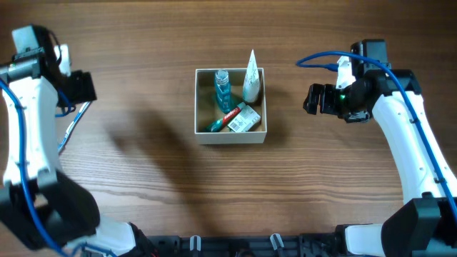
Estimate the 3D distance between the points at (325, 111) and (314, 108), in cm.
3.1
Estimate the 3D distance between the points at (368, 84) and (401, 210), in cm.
21.0
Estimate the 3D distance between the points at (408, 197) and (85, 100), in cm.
63.0
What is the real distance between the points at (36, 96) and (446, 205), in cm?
59.5
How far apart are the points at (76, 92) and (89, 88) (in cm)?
3.3
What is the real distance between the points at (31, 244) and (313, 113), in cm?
56.4
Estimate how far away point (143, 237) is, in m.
0.722
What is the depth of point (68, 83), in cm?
64.9
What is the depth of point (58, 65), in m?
0.579
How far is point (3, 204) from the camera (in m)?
0.400
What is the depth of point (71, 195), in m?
0.423
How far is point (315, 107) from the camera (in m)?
0.722
